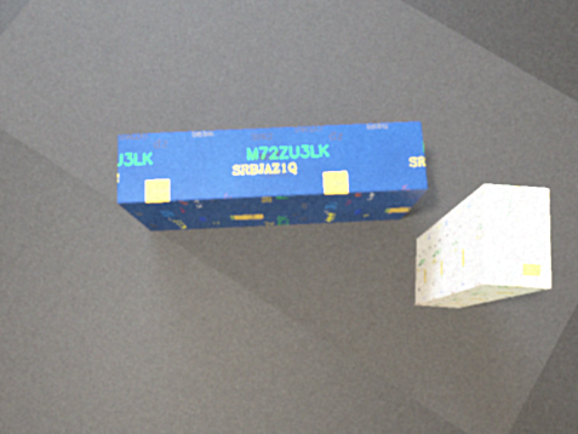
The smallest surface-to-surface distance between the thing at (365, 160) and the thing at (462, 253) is 0.9 in.
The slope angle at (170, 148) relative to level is 0°.
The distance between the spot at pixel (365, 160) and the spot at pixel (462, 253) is 3.8 in.
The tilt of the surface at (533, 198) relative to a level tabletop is 0°.
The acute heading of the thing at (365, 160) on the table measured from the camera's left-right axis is 3°.
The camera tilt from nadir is 11°.
